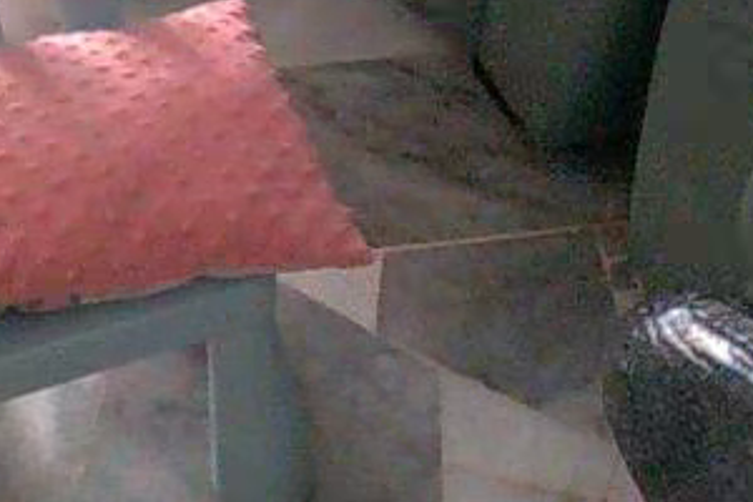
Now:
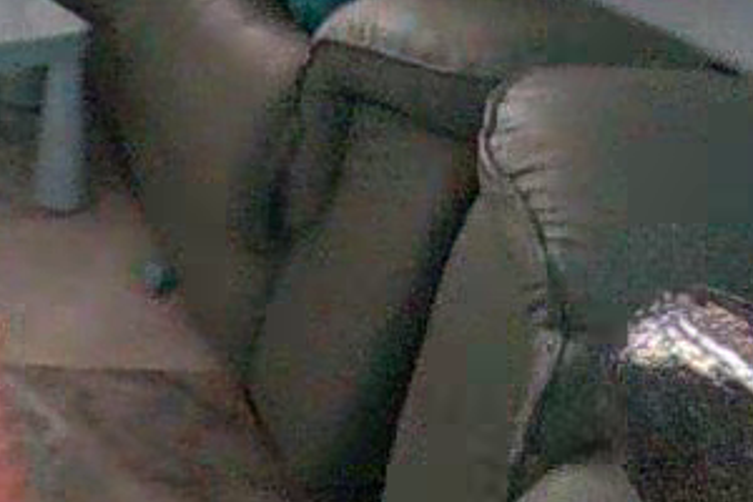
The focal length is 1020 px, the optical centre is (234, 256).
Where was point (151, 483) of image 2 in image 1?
[395, 163]
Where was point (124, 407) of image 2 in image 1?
[356, 97]
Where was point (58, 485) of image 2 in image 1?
hidden
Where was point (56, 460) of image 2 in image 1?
hidden
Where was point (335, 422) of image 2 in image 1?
[582, 69]
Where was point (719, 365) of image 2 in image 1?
on the gripper
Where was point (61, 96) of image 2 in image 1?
out of view
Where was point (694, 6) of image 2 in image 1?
out of view
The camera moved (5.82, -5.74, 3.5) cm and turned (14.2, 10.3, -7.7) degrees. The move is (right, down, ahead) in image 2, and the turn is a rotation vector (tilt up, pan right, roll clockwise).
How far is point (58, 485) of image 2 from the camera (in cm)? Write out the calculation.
Same point in image 1: hidden, so can't triangulate
Depth ≈ 109.0 cm
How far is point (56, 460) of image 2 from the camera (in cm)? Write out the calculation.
Same point in image 1: hidden, so can't triangulate
Depth ≈ 112.0 cm
